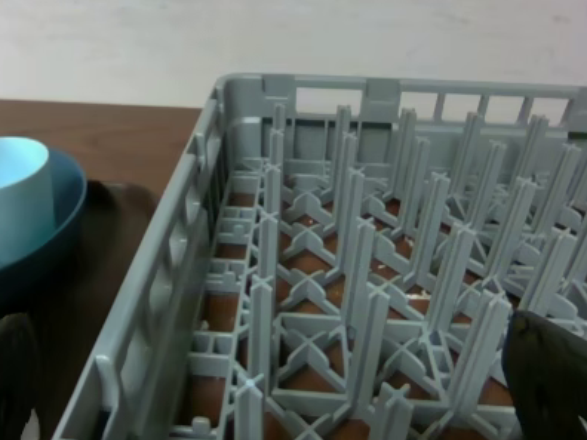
Prompt: When adding a border on one side to centre the light blue cup, which side is left without a border, left or right?
Response: right

Prompt: Would the right arm have the shorter reach to the light blue cup, if arms stood at the photo's left and right edges?
Response: no

